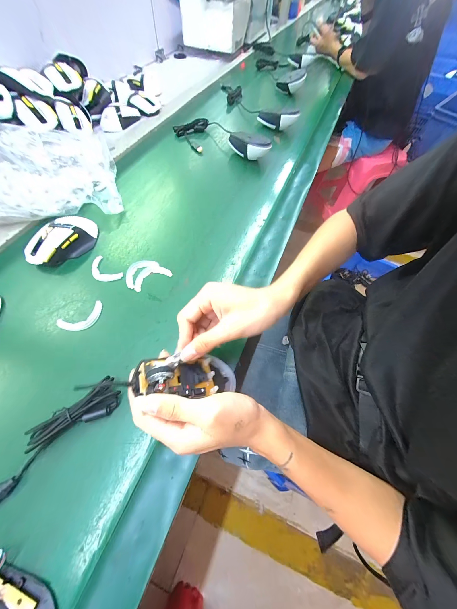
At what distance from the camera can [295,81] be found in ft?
2.34

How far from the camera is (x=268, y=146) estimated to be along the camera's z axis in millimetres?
493

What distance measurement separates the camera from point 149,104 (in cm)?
59.2

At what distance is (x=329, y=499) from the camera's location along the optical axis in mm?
206

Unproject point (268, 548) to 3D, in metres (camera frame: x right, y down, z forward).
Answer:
(0.134, 0.815, 0.715)

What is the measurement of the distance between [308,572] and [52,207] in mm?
1247

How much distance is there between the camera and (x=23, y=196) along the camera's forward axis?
38.7 cm

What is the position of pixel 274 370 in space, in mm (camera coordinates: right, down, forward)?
(79, 113, 368)

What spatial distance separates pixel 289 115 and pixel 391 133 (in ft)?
2.70

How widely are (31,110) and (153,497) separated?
704mm

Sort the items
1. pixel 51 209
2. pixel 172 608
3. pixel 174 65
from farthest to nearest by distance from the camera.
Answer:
pixel 174 65 > pixel 172 608 > pixel 51 209

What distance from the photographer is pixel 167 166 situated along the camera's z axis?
0.53m

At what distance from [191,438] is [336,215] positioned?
0.37m

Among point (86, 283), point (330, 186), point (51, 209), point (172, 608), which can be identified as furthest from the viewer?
point (330, 186)

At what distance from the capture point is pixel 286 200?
46.7 cm

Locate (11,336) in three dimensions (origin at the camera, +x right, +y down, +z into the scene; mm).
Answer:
(-305, 45, 300)

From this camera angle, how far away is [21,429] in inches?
9.79

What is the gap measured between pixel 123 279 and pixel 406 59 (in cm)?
129.8

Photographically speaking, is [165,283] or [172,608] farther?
[172,608]

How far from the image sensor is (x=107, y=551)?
0.21 metres

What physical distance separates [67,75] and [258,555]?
1.47 m

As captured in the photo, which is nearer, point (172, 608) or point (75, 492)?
point (75, 492)

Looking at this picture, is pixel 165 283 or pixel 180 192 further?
pixel 180 192
